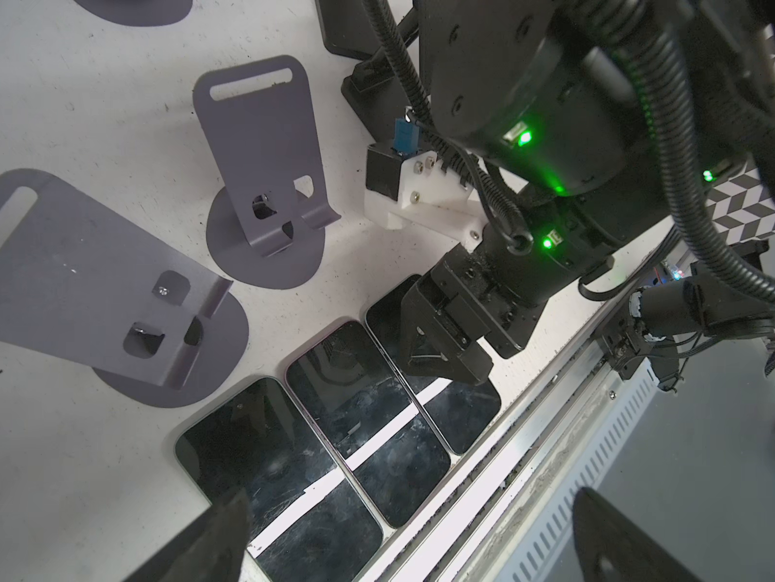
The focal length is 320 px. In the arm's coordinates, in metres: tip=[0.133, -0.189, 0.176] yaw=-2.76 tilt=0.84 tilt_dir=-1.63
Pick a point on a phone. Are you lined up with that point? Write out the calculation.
Phone: pixel (345, 382)
Going straight down, the gripper lands at: (302, 442)
Error right in the picture ≈ 0.029 m
Error up in the picture ≈ 0.041 m
Picture right, in the arm's axes = (cos(yaw), sin(yaw)) = (cos(-2.76), sin(-2.76)) = (-0.928, -0.372)
Picture up, in the arm's axes = (-sin(yaw), cos(yaw)) = (0.372, -0.928)
Move = error right * picture right + error up * picture up = 0.029 * (-0.928, -0.372) + 0.041 * (0.372, -0.928) = (-0.012, -0.049) m
Goal = tip + move = (0.133, -0.189) + (-0.012, -0.049) = (0.121, -0.238) m
Length of the move = sqrt((-0.012)^2 + (-0.049)^2) = 0.050 m
Lined up (within 0.02 m)? 0.050 >= 0.02, so no
